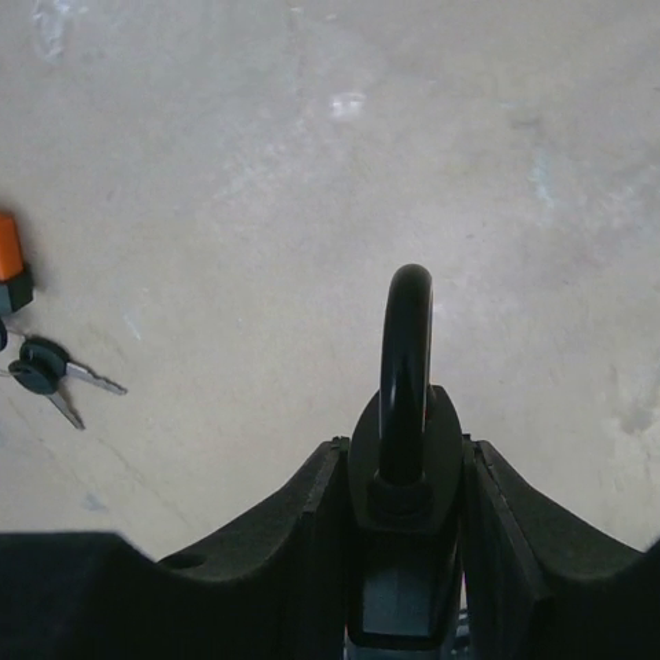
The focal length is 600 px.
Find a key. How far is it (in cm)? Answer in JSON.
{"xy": [43, 351], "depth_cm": 30.1}
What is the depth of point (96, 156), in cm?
24.5
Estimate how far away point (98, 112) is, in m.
0.234
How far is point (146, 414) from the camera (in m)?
0.324
